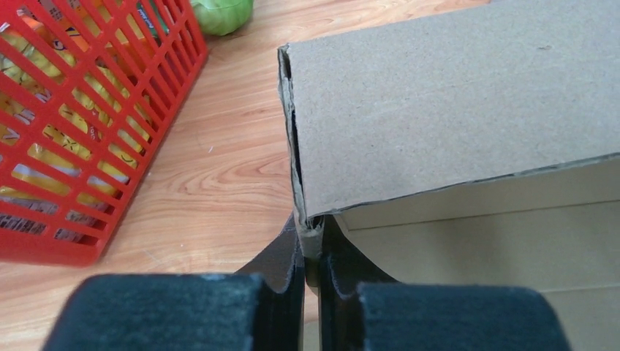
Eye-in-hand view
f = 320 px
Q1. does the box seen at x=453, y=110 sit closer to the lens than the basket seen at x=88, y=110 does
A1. yes

